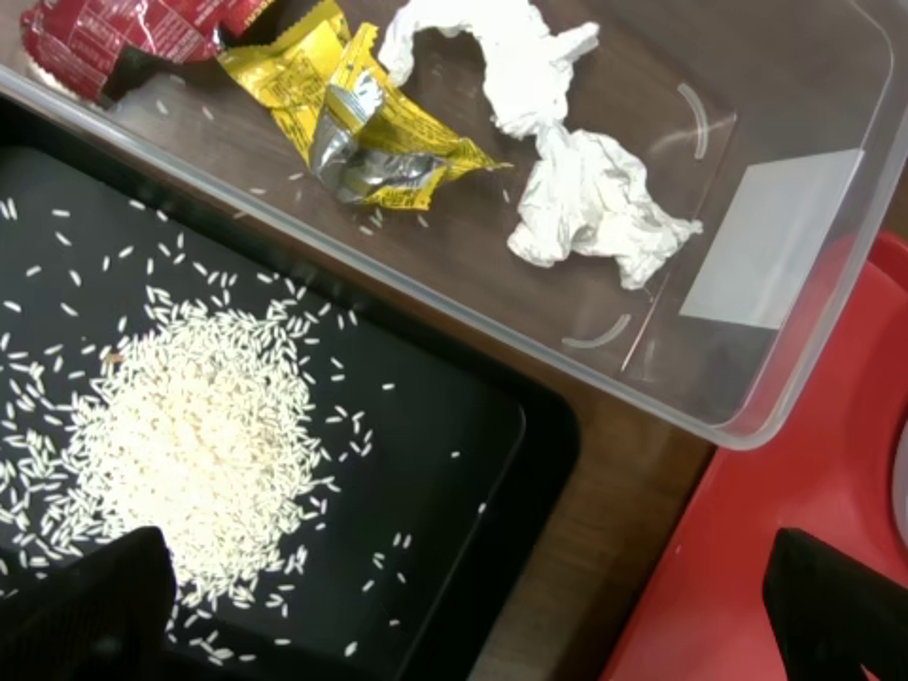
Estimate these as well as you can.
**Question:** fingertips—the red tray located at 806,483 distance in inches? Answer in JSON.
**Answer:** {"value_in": 12.8}

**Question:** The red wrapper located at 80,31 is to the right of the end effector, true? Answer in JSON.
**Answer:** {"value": false}

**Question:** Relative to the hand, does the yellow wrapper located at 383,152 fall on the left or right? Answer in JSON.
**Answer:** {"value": "left"}

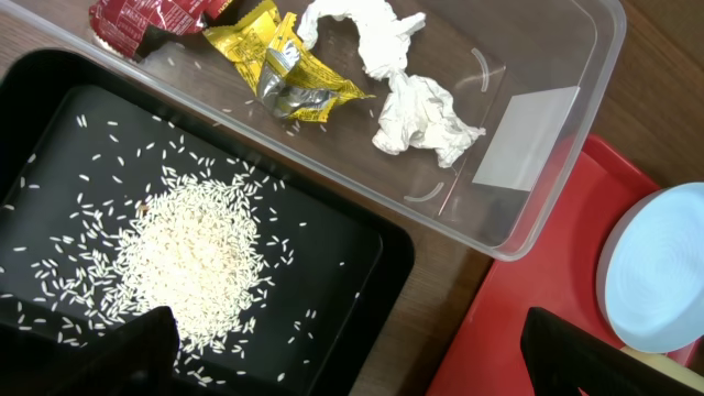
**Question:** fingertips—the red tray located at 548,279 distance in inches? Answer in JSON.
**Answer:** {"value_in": 12.9}

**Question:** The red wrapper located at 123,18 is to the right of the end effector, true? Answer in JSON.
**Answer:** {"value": false}

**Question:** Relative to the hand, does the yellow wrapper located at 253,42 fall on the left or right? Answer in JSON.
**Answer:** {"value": "left"}

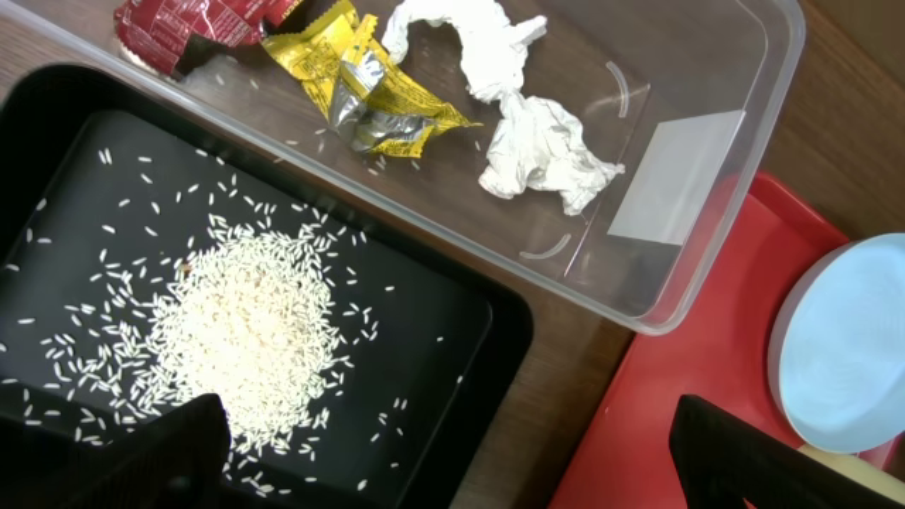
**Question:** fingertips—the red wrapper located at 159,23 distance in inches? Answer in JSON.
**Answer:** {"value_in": 9.0}

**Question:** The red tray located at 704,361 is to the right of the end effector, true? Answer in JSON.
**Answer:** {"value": true}

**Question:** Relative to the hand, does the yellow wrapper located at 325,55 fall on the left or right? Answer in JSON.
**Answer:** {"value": "left"}

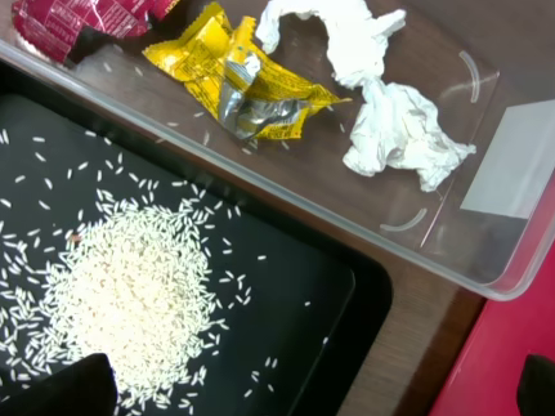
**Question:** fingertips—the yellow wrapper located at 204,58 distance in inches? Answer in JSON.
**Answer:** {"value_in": 8.4}

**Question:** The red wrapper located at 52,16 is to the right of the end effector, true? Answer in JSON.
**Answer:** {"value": false}

